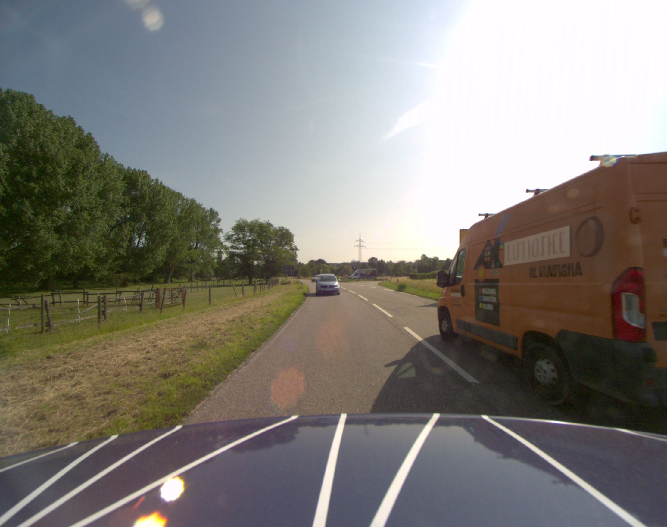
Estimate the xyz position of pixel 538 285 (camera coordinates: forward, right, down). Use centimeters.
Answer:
(300, 232, 25)

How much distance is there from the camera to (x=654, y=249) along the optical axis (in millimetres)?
1874

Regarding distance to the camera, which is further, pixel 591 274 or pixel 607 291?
pixel 591 274

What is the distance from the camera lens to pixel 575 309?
8.18 feet

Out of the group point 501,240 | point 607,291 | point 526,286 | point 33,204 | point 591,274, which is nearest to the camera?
point 607,291

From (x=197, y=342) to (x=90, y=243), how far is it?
57.1m

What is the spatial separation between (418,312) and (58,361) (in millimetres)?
11084

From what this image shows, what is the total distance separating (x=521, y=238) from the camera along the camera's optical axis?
11.3 feet

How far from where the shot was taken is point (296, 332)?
799 centimetres

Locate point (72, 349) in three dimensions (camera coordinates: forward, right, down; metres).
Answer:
(8.11, -7.50, 2.50)

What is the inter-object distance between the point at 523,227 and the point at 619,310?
5.18 ft

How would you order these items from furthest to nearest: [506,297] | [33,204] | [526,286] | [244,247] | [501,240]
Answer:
1. [244,247]
2. [33,204]
3. [501,240]
4. [506,297]
5. [526,286]

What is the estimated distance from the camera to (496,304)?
3.71 metres

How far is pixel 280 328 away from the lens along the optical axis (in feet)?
28.3

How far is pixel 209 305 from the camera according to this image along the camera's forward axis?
22.1m

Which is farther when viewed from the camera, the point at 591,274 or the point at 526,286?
the point at 526,286

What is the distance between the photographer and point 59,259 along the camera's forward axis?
53761 millimetres

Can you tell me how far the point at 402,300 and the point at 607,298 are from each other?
14443 millimetres

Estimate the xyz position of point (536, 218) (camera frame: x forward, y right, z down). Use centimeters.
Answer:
(319, 242, -53)

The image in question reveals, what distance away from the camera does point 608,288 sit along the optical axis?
86.4 inches

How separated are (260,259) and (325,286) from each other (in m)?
56.0

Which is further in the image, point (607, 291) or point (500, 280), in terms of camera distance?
point (500, 280)

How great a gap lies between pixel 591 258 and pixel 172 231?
3595 inches
